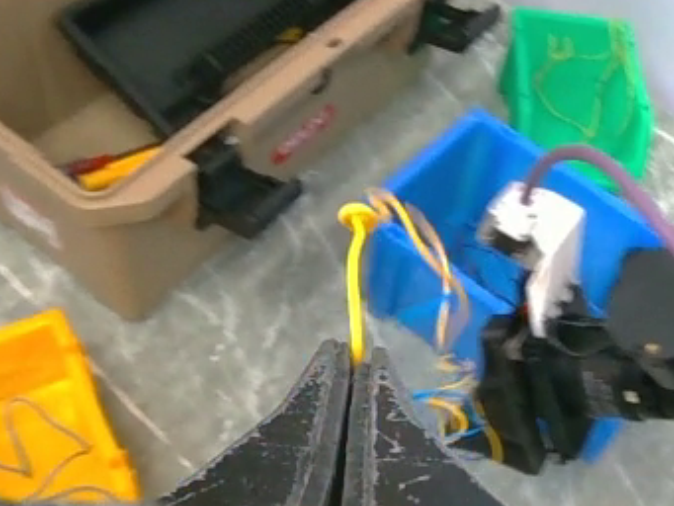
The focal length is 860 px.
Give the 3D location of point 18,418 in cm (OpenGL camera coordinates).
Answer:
(-22.4, -11.7, -61.8)

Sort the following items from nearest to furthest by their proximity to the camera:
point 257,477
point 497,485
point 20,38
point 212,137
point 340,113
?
point 257,477 < point 212,137 < point 497,485 < point 20,38 < point 340,113

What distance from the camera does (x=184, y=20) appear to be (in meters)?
0.780

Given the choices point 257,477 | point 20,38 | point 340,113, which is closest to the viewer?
point 257,477

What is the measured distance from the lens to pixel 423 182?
2.178 ft

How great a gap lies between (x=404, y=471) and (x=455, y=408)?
528 millimetres

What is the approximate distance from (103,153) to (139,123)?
0.145ft

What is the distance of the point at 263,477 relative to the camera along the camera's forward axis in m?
0.087

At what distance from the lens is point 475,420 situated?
21.40 inches

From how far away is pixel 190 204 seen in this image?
58.0 centimetres

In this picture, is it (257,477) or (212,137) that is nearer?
(257,477)

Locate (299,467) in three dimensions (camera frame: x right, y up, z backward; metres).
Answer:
(-0.004, -0.022, -0.090)

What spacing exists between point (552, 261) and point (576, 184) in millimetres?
220

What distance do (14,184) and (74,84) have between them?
7.26 inches

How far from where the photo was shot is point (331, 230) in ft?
2.440

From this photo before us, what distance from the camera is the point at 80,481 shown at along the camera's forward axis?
59.5 centimetres

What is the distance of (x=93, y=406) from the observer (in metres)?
0.551

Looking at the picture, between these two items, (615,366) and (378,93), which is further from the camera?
(378,93)

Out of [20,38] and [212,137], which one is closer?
[212,137]

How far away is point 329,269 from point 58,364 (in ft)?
0.740

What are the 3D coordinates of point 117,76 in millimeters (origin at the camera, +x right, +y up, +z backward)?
(-172, 140, -689)

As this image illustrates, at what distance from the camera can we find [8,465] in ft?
1.965
